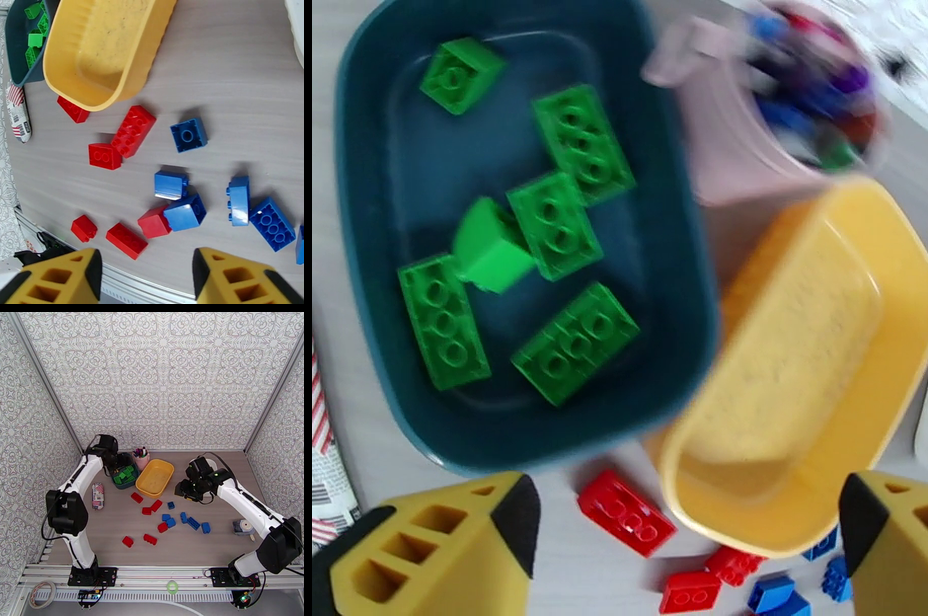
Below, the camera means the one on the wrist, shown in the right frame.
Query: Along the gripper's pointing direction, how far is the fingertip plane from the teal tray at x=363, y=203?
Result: about 0.099 m
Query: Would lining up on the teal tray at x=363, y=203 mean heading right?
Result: no
